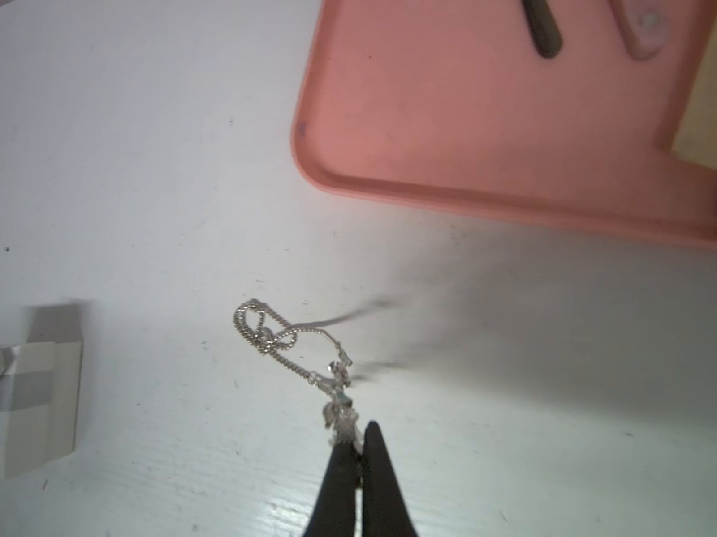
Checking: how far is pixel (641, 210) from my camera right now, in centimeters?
Maybe 12.3 centimeters.
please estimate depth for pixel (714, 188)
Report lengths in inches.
4.6 inches.
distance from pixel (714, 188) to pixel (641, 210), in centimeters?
About 2.4 centimeters apart.
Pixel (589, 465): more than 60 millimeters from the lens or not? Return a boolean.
True
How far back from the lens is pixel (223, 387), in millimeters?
Around 182 millimeters.
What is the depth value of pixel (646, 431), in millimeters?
Approximately 118 millimeters.
